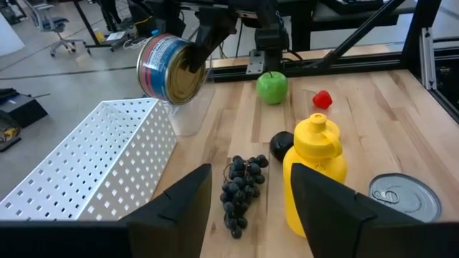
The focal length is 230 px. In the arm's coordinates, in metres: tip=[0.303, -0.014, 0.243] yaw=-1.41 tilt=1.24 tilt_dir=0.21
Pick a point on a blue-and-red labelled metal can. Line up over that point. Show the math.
Blue-and-red labelled metal can: at (171, 84)
Going straight down, the gripper lands: below the picture
Error right in the picture ~ -0.085 m
Error up in the picture ~ 0.168 m
Picture right, in the arm's axes = (cos(yaw), sin(yaw)) = (cos(-1.41), sin(-1.41)) = (0.160, -0.987)
Picture up, in the arm's axes = (-sin(yaw), cos(yaw)) = (0.987, 0.160)
Move = error right * picture right + error up * picture up = -0.085 * (0.160, -0.987) + 0.168 * (0.987, 0.160) = (0.152, 0.111) m
New position = tip + move = (0.303, -0.014) + (0.152, 0.111) = (0.455, 0.097) m
Distance to move = sqrt(0.152**2 + 0.111**2) = 0.188 m
Lined up to begin with (within 0.02 m)? 0.188 >= 0.02, so no
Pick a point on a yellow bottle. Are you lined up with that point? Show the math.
Yellow bottle: at (316, 150)
Going straight down, the gripper lands: below the picture
Error right in the picture ~ 0.062 m
Error up in the picture ~ 0.095 m
Picture right, in the arm's axes = (cos(yaw), sin(yaw)) = (cos(-1.41), sin(-1.41)) = (0.160, -0.987)
Picture up, in the arm's axes = (-sin(yaw), cos(yaw)) = (0.987, 0.160)
Move = error right * picture right + error up * picture up = 0.062 * (0.160, -0.987) + 0.095 * (0.987, 0.160) = (0.104, -0.046) m
New position = tip + move = (0.303, -0.014) + (0.104, -0.046) = (0.407, -0.060) m
Distance to move = sqrt(0.104**2 + (-0.046)**2) = 0.114 m
Lined up (within 0.02 m)? 0.114 >= 0.02, so no
